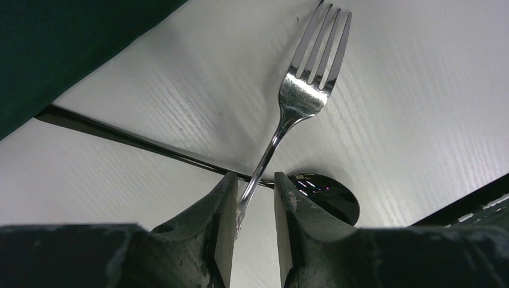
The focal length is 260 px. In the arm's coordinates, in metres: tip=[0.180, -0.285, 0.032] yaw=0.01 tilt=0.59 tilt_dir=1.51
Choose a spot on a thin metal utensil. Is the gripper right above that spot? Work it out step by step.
Thin metal utensil: at (302, 97)
Going straight down, the gripper lands at: (253, 162)
Gap right in the image ≈ 0.025 m
Gap up in the image ≈ 0.045 m
Image right, in the arm's axes = (cos(yaw), sin(yaw)) = (cos(0.01), sin(0.01)) = (1.000, 0.010)
Image up, in the arm's axes = (-sin(yaw), cos(yaw)) = (-0.010, 1.000)
Move = gap right · image right + gap up · image up = 0.025 · (1.000, 0.010) + 0.045 · (-0.010, 1.000) = (0.025, 0.045) m
Target = tip + move = (0.180, -0.285) + (0.025, 0.045) = (0.205, -0.240) m
Distance to move = √(0.025² + 0.045²) = 0.051 m
Lined up (within 0.02 m)? 0.051 ≥ 0.02, so no
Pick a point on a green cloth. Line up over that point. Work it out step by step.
Green cloth: at (62, 36)
Going straight down, the gripper lands at: (253, 162)
Gap right in the image ≈ -0.099 m
Gap up in the image ≈ 0.076 m
Image right, in the arm's axes = (cos(yaw), sin(yaw)) = (cos(0.01), sin(0.01)) = (1.000, 0.010)
Image up, in the arm's axes = (-sin(yaw), cos(yaw)) = (-0.010, 1.000)
Move = gap right · image right + gap up · image up = -0.099 · (1.000, 0.010) + 0.076 · (-0.010, 1.000) = (-0.100, 0.075) m
Target = tip + move = (0.180, -0.285) + (-0.100, 0.075) = (0.080, -0.210) m
Distance to move = √((-0.100)² + 0.075²) = 0.125 m
Lined up already (within 0.02 m)? 0.125 ≥ 0.02, so no
